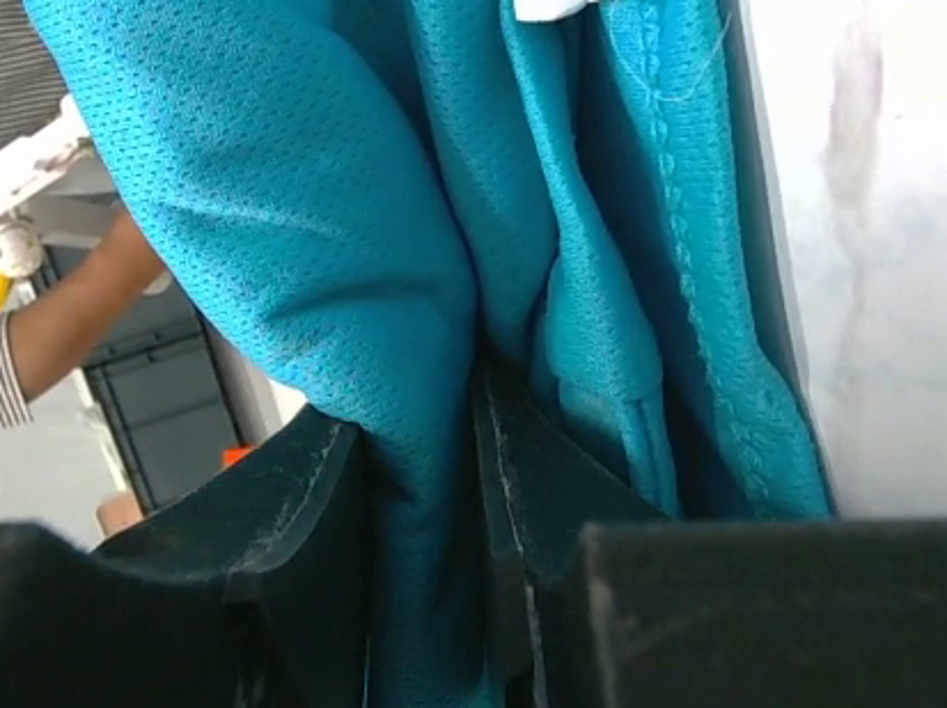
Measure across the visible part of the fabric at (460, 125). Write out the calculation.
Actual size ~ 6.3 cm
Edges: (161, 253), (718, 16)
Size in pixels = sqrt((718 - 161)**2 + (253 - 16)**2) = 605 px
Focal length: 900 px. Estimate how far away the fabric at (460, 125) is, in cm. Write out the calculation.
Depth = focal length * actual size / size in pixels = 900 * 6.3 / 605 = 9.4 cm
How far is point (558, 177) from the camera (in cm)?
10.2
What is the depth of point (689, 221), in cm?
9.1
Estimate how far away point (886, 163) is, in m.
0.069
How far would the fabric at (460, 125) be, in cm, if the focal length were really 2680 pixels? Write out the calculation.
Depth = focal length * actual size / size in pixels = 2680 * 6.3 / 605 = 27.9 cm
